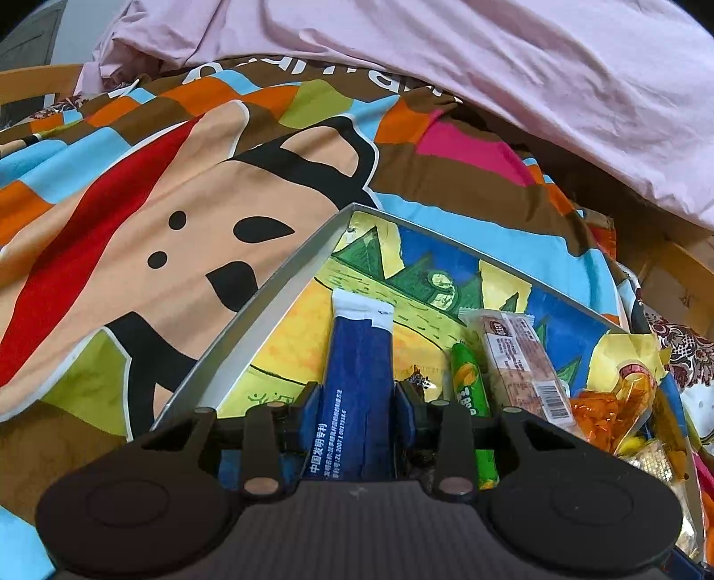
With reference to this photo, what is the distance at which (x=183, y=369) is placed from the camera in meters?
0.166

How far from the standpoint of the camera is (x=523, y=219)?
1.030 ft

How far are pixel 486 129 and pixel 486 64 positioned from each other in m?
0.103

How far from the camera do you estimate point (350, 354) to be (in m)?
0.168

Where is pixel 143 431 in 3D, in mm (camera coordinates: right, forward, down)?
(-109, 133, 61)

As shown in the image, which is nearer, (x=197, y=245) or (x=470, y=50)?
(x=197, y=245)

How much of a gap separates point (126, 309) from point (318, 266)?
14.1cm

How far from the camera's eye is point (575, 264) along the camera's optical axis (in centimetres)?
31.3

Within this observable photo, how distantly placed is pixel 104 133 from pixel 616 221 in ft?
2.681

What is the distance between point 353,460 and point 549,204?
35.2 centimetres

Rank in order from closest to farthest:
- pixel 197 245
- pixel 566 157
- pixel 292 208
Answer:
pixel 197 245 < pixel 292 208 < pixel 566 157

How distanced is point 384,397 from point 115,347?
142 mm

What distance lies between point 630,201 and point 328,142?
1.948ft

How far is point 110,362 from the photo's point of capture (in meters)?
0.135

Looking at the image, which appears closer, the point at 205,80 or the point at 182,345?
the point at 182,345

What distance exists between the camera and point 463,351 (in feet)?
0.684

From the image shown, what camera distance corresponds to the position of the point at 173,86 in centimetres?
29.6

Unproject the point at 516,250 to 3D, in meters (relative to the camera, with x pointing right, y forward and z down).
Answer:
(0.155, 0.299, -0.059)

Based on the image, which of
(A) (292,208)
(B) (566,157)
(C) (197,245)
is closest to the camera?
(C) (197,245)

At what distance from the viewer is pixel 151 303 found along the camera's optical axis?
0.170m

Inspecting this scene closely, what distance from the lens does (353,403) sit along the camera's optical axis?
0.144 meters

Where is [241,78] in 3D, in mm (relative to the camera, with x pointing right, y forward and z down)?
(-138, 297, -269)

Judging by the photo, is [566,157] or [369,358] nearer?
[369,358]
